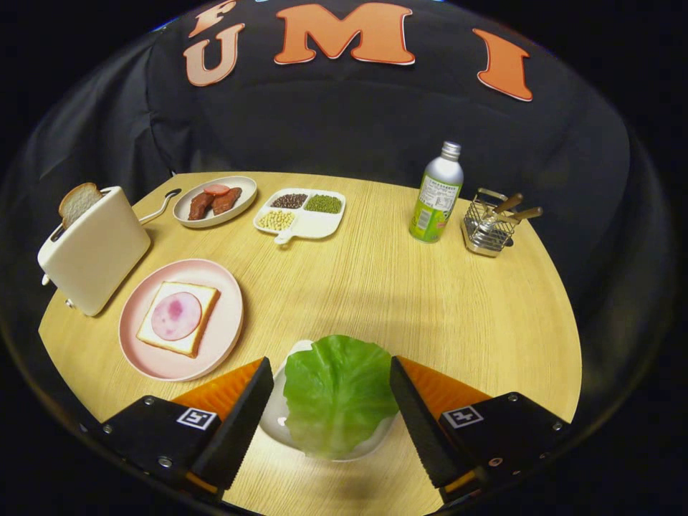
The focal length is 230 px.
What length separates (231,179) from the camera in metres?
0.535

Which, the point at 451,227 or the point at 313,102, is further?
the point at 313,102

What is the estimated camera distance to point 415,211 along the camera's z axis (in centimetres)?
38.5

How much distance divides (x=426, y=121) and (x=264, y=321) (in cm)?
61.7

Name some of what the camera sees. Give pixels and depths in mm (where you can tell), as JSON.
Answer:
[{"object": "toaster", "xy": [94, 251]}, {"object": "toast", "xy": [80, 203]}, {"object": "ham-topped bread", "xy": [178, 317], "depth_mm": 235}]

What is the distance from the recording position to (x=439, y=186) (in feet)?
1.036

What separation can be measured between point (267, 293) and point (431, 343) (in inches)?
9.12

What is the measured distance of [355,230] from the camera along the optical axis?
0.422 m

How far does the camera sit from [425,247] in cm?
39.3

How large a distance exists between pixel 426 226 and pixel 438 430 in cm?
36.0

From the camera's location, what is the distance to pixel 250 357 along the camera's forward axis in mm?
240

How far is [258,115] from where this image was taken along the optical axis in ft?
1.908

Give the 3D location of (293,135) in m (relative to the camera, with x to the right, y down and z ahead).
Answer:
(-0.150, -0.433, 0.621)

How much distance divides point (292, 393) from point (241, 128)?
86.3cm

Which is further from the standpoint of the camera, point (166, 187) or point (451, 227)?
point (166, 187)

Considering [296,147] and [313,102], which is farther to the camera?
[296,147]

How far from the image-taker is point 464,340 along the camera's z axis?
0.872 feet

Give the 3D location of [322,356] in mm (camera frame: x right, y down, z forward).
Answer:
(-16, 89, 170)
